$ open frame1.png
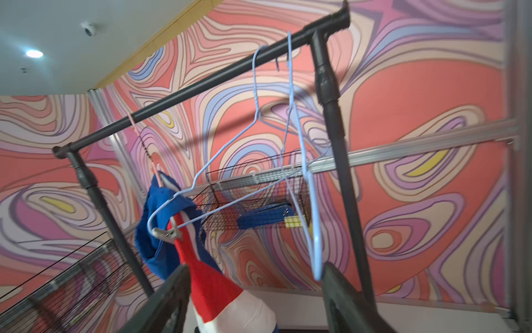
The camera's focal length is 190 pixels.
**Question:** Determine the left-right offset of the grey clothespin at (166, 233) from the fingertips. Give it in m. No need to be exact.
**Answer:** Left: 0.12 m

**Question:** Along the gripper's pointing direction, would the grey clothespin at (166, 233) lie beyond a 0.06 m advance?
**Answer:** Yes

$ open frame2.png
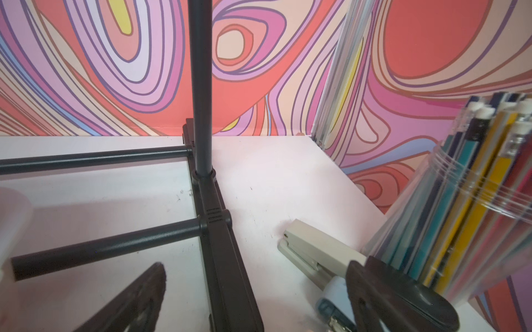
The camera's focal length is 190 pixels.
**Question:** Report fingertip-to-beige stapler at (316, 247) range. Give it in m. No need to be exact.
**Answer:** 0.12 m

